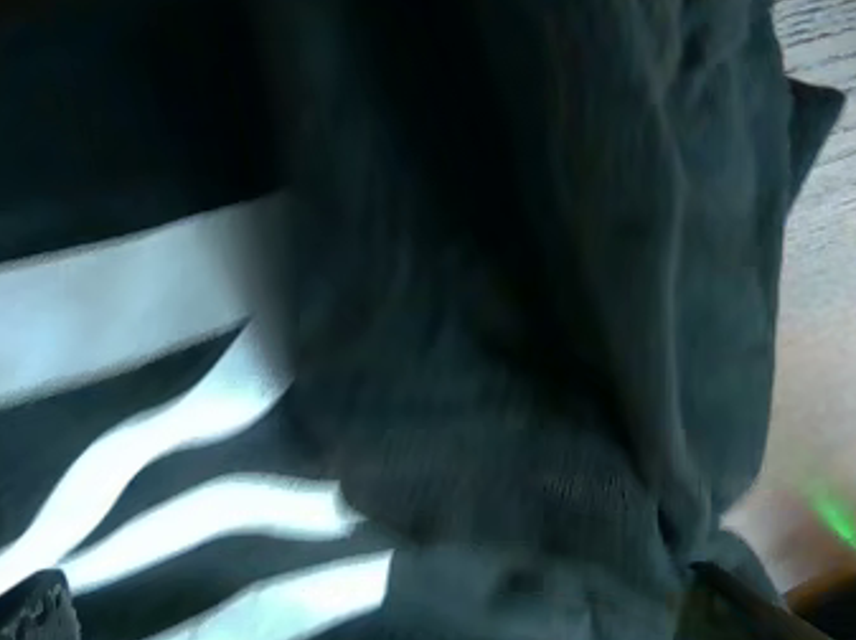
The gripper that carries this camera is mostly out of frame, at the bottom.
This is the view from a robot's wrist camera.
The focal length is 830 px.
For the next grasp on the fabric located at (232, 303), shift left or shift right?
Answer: Left.
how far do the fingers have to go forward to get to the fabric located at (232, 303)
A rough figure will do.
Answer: 4 centimetres.
